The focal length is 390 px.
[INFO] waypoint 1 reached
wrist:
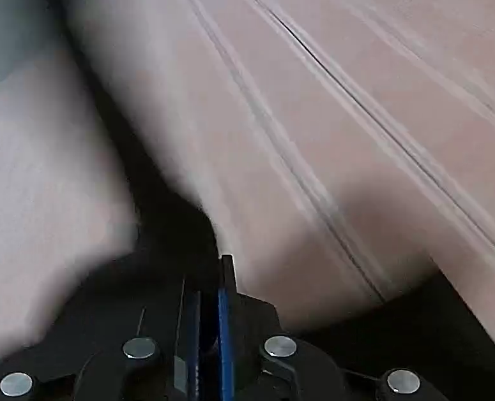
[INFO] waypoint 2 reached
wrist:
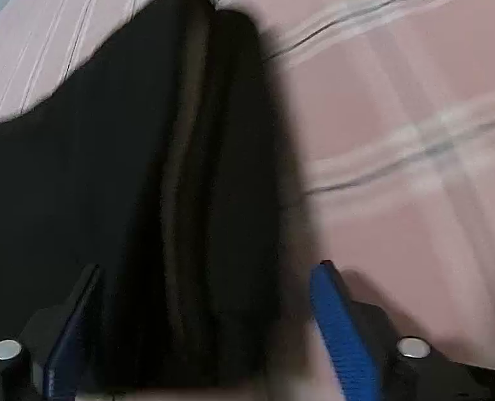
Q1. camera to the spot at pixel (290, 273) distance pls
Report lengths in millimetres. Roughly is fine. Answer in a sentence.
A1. The spot at pixel (290, 273) lies at roughly 174 mm from the camera.

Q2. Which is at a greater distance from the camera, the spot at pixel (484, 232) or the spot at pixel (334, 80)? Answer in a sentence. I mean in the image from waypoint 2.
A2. Of the pair the spot at pixel (484, 232) and the spot at pixel (334, 80), the one farther out is the spot at pixel (334, 80).

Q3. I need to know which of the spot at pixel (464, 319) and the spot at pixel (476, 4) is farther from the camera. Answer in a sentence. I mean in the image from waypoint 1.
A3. Of the spot at pixel (464, 319) and the spot at pixel (476, 4), the one with the larger depth is the spot at pixel (476, 4).

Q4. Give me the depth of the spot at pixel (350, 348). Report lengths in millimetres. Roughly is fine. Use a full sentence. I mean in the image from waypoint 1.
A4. The distance between the camera and the spot at pixel (350, 348) comes out to 243 mm.

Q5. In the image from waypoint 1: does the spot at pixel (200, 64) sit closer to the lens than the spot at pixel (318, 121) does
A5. no

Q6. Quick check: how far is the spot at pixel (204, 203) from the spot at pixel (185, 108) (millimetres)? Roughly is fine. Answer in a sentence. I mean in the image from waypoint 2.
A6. distance from the spot at pixel (204, 203) to the spot at pixel (185, 108) is roughly 46 mm

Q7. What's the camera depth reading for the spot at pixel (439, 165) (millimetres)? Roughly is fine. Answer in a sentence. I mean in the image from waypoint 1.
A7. Along the camera's viewing axis, the spot at pixel (439, 165) is 286 mm out.

